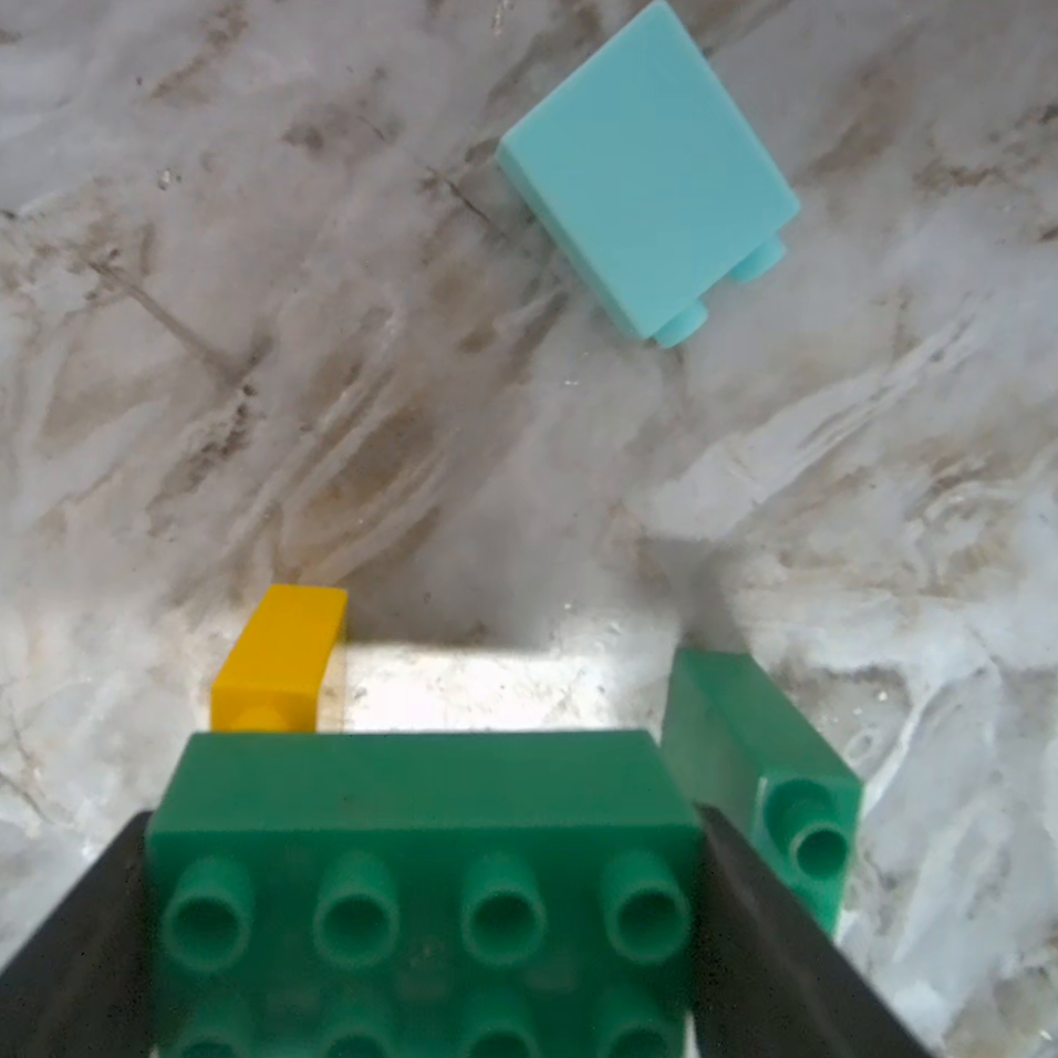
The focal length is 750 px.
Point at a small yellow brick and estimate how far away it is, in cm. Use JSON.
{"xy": [282, 655], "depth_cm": 11.6}
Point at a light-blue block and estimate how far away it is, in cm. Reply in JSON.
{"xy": [647, 156], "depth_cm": 11.7}
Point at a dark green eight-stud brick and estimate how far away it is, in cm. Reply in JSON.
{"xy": [416, 777], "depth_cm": 8.5}
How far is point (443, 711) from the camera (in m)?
0.147
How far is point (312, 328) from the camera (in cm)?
13.7
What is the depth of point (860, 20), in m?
0.128
